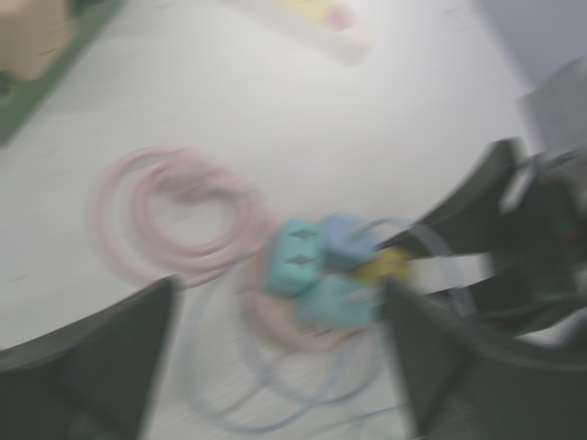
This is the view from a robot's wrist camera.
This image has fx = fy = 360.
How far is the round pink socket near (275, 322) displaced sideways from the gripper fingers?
About 0.7 centimeters left, I think.
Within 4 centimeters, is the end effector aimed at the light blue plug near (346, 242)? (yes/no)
No
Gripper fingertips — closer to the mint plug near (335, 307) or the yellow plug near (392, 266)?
The mint plug — that one's closer.
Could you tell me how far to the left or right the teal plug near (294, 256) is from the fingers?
Around 0.5 centimeters right.
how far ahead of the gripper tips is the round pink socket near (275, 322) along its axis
Around 2.8 centimeters forward.
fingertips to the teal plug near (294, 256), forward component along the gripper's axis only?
4.8 centimeters ahead.
